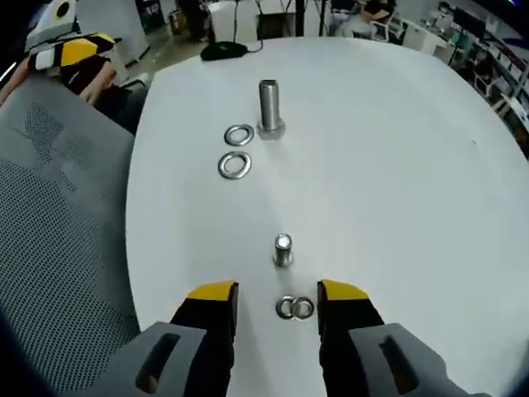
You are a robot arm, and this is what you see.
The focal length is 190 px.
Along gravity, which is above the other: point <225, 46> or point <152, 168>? Point <225, 46>.
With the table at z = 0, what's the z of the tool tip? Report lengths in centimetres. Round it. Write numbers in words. Two centimetres.
